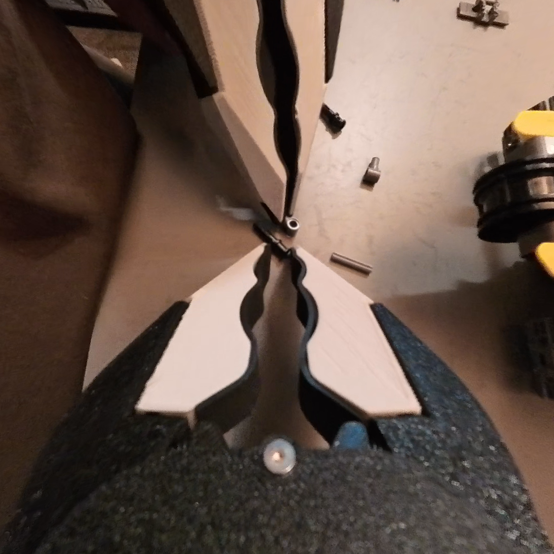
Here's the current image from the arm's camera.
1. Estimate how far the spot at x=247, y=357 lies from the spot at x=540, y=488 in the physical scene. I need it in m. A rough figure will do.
I'd say 0.17 m.
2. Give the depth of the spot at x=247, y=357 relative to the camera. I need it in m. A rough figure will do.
The spot at x=247, y=357 sits about 0.08 m away.
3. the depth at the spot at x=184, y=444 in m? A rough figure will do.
Its depth is about 0.06 m.
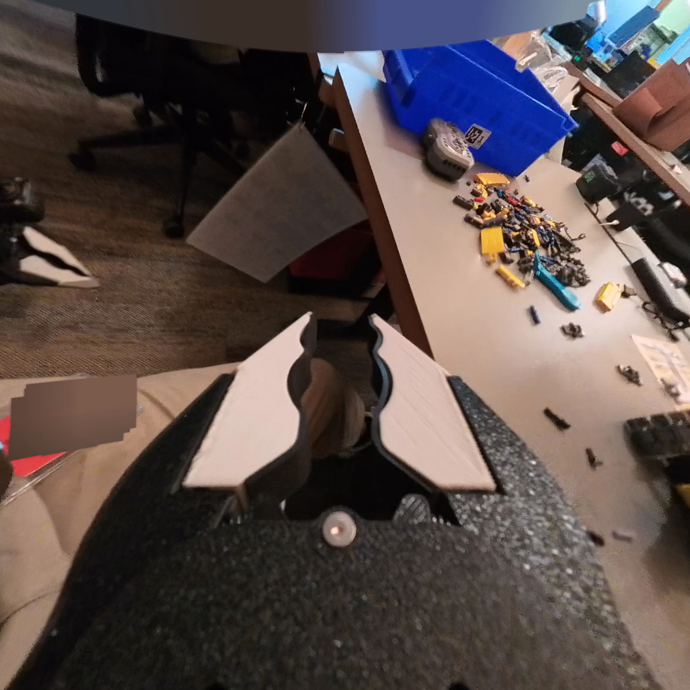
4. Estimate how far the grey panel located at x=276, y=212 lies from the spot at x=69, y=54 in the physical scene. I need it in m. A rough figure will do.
I'd say 1.46 m.
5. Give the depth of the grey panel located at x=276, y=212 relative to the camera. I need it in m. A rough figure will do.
The grey panel located at x=276, y=212 sits about 0.79 m away.
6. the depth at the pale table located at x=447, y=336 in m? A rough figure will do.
Its depth is about 0.27 m.
